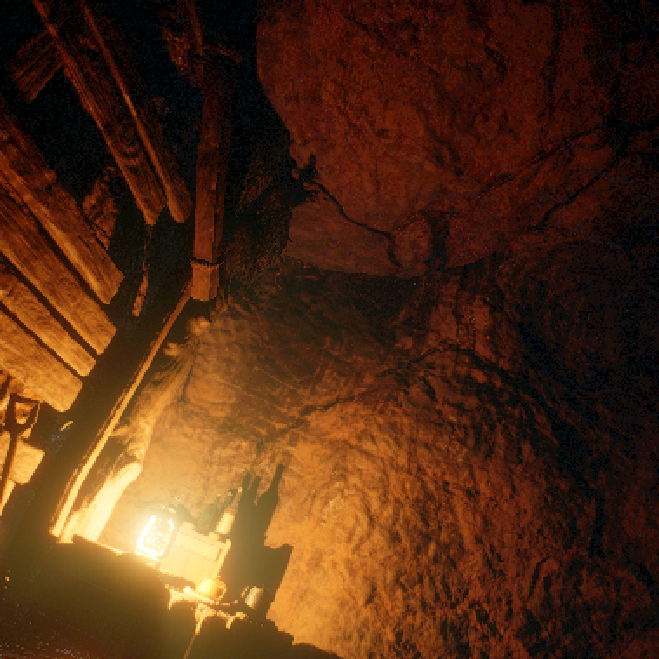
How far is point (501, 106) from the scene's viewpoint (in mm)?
4353

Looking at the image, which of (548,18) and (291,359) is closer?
(548,18)

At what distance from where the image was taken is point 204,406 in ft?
20.1

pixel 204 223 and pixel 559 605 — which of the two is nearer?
pixel 204 223

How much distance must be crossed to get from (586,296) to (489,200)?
1.53m

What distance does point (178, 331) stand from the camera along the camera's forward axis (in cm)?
471

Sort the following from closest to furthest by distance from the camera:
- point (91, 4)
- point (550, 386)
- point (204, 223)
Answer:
point (91, 4), point (204, 223), point (550, 386)

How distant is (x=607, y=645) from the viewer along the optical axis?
485 centimetres

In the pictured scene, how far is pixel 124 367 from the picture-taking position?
4132 mm

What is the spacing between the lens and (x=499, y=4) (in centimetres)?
375

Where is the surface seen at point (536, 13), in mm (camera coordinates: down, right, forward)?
(-1934, 1267, 3716)

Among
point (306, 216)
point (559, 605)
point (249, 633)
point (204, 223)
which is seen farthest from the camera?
point (306, 216)

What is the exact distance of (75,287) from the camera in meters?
3.57

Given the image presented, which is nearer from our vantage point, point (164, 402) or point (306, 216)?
point (164, 402)

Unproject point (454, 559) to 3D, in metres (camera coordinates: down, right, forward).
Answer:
(2.16, 1.16, 5.09)

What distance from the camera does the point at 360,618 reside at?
184 inches

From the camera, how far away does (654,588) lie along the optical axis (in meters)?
4.88

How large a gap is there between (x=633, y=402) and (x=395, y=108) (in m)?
3.59

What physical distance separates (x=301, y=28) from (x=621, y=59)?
2275 millimetres

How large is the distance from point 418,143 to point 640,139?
1.62 m

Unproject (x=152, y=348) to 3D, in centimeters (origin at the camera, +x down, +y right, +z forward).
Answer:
(16, -137, 423)

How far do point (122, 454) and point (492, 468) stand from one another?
3.45 m

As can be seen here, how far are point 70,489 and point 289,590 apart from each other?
2441 mm
